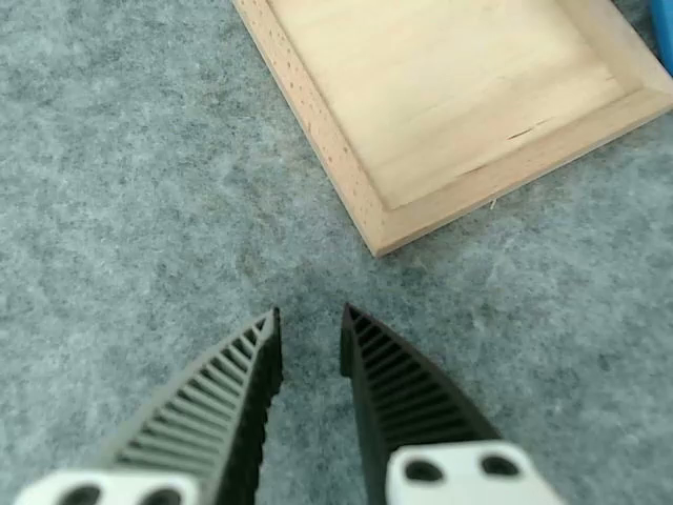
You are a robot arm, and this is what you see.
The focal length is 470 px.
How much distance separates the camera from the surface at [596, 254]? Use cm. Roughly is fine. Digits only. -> 16
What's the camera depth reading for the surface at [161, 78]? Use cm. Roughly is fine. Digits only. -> 18
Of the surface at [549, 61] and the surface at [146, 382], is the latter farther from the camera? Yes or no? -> No
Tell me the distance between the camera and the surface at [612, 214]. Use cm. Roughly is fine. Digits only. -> 16
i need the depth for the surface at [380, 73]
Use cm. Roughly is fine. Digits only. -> 17
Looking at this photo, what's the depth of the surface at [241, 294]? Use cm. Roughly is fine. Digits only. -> 16
